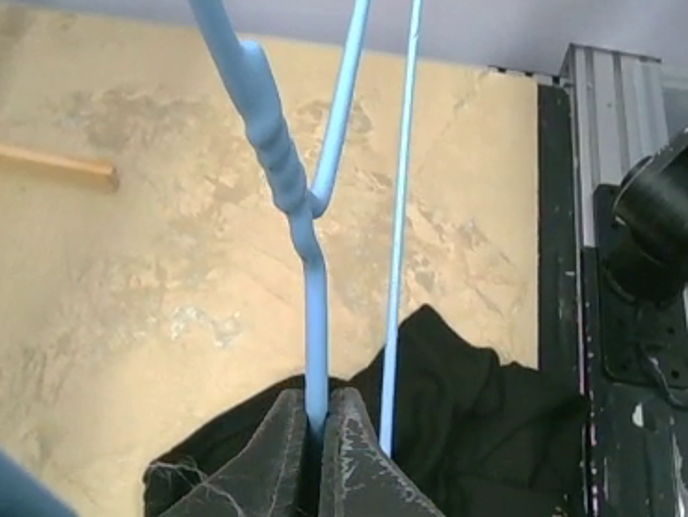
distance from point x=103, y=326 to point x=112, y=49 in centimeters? 33.0 cm
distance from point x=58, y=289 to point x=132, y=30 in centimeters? 32.6 cm
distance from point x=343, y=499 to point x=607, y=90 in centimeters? 74.5 cm
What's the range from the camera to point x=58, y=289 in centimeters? 58.7 cm
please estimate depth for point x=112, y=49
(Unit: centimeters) 75.6 cm
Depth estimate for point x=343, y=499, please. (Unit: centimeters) 8.7 cm
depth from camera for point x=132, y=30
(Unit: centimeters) 77.6 cm
